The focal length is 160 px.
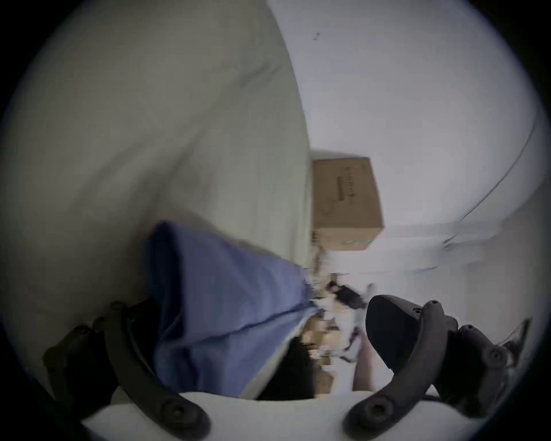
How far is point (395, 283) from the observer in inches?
110.13

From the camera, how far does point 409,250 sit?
9.051ft

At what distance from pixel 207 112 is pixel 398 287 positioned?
4.119m

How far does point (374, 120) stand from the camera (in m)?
0.811

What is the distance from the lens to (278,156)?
0.301 metres

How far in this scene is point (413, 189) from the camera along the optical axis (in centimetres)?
130.6

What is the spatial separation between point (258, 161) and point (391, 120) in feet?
3.732

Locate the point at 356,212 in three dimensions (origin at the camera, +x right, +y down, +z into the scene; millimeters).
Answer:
(520, -59, 966)

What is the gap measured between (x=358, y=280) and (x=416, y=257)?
1503 millimetres

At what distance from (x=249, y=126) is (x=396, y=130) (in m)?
1.211

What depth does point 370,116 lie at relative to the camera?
79.8 centimetres

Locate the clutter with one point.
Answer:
(330, 336)

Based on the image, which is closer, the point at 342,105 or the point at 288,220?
the point at 288,220

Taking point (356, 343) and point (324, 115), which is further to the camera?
point (324, 115)

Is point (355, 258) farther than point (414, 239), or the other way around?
point (355, 258)

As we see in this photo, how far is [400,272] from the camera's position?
2842 mm

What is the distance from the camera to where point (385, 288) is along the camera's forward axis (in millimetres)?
2830

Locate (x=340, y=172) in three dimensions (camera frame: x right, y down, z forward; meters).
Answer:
(0.484, -0.366, 1.120)
